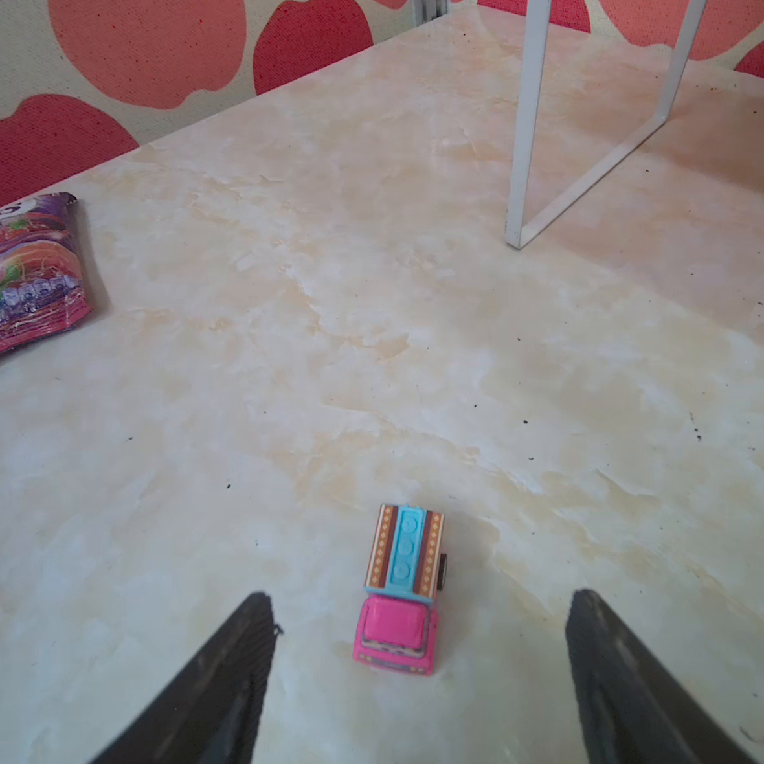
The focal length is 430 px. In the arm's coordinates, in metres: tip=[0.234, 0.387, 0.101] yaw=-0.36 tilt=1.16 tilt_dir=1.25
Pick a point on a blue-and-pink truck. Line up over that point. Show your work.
Blue-and-pink truck: pixel (401, 591)
Spot straight below the gripper: (439, 675)
Error right in the image ≈ -0.011 m
Error up in the image ≈ 0.019 m
Image right, in the arm's axes = (cos(yaw), sin(yaw)) = (cos(-0.36), sin(-0.36)) = (0.936, -0.352)
Image up, in the arm's axes = (-sin(yaw), cos(yaw)) = (0.352, 0.936)
Move = error right × image right + error up × image up = -0.011 × (0.936, -0.352) + 0.019 × (0.352, 0.936) = (-0.004, 0.022) m
New position = tip + move = (0.234, 0.387) + (-0.004, 0.022) = (0.230, 0.409) m
Distance to move = √((-0.004)² + 0.022²) = 0.022 m
Lined up before the move (within 0.02 m)? 0.022 ≥ 0.02, so no
